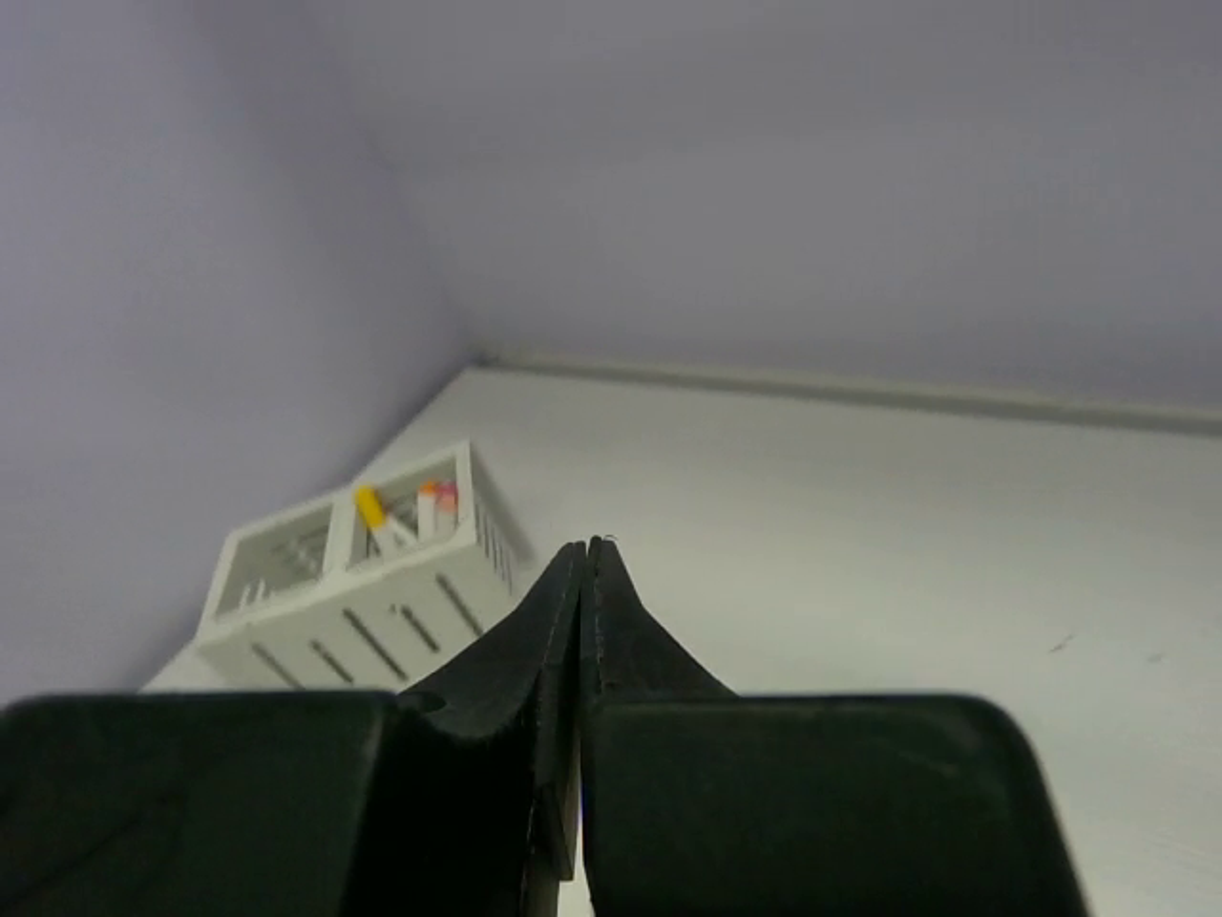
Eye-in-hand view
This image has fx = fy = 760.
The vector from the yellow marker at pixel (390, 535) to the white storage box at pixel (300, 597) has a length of 6 centimeters.
